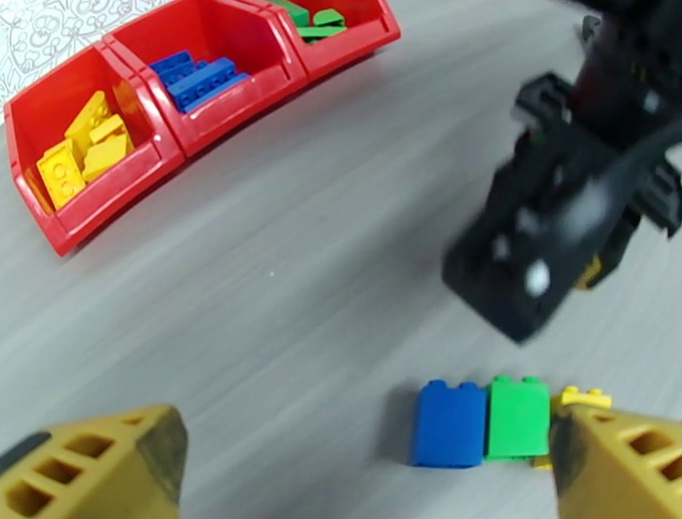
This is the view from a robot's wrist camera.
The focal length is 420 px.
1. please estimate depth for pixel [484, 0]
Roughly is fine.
Pixel [484, 0] sits about 49 centimetres away.
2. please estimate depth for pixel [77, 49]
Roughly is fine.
Pixel [77, 49] sits about 43 centimetres away.
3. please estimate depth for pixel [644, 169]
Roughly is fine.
Pixel [644, 169] sits about 13 centimetres away.
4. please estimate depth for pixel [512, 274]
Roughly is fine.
Pixel [512, 274] sits about 12 centimetres away.
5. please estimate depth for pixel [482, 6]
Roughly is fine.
Pixel [482, 6] sits about 47 centimetres away.
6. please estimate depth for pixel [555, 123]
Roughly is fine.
Pixel [555, 123] sits about 15 centimetres away.
